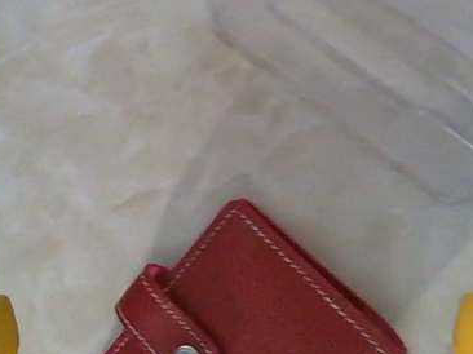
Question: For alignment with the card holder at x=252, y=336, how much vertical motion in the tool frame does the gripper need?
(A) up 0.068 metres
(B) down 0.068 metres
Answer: (B) down 0.068 metres

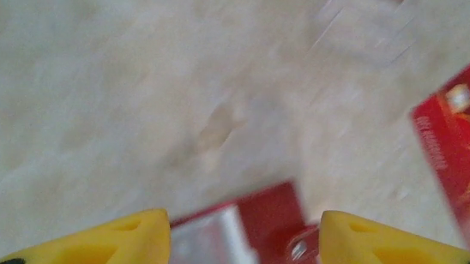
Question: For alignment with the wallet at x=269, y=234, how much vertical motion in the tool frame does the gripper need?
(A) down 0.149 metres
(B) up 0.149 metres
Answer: (A) down 0.149 metres

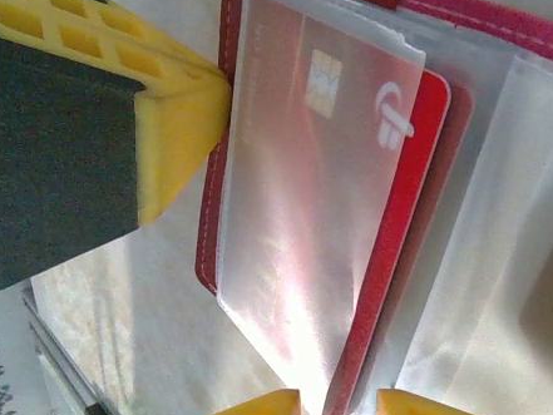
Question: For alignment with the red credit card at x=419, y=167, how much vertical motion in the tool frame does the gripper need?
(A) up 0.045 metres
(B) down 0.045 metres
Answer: (A) up 0.045 metres

